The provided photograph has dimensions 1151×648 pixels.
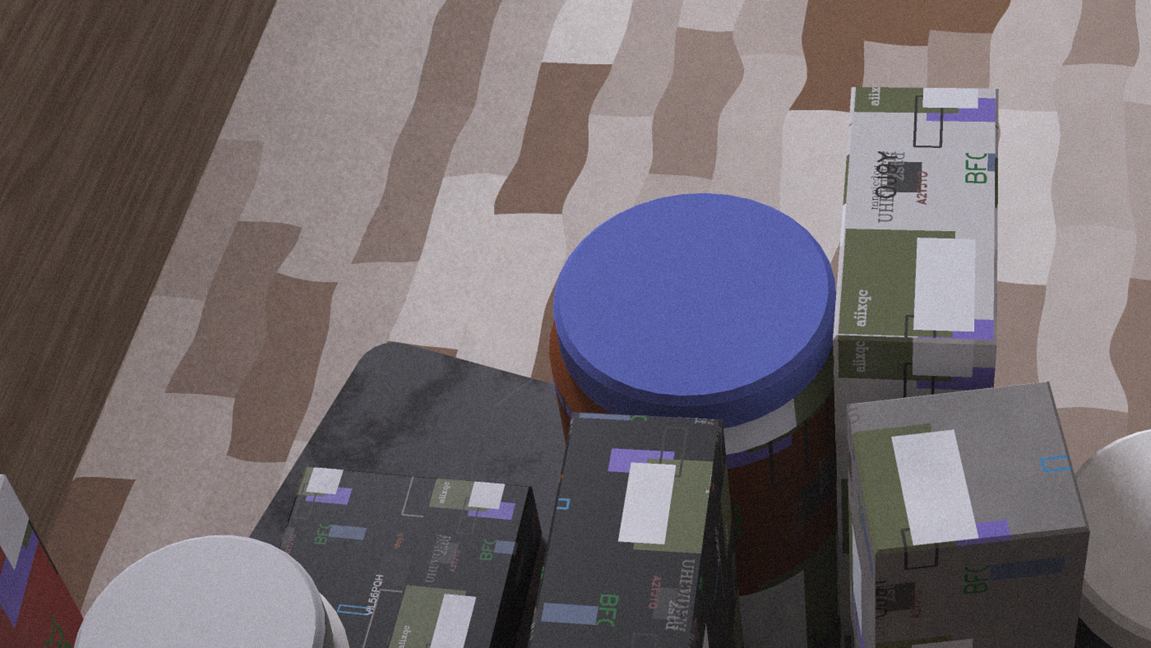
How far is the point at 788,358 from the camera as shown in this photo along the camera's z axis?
0.53 meters

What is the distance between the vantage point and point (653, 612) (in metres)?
0.45

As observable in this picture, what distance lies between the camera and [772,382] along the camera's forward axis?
1.738 feet

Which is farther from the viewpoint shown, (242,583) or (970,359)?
(242,583)

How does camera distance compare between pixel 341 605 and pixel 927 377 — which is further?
pixel 341 605

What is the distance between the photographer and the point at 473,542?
644 millimetres

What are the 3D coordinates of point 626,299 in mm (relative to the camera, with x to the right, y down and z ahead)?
(14, -7, 552)

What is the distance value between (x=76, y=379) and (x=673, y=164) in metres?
0.70

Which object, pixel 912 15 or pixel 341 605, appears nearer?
pixel 341 605

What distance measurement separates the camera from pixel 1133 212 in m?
0.74

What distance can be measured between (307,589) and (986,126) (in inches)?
8.09

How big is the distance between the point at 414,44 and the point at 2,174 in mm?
494

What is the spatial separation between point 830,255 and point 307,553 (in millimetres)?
225

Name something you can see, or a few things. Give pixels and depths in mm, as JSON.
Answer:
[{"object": "jar", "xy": [732, 355], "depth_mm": 535}]

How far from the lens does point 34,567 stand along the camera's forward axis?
539 millimetres

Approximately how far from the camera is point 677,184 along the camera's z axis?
77.6 cm

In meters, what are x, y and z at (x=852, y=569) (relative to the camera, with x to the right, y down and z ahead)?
(0.067, 0.059, 0.493)

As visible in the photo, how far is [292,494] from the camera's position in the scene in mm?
700
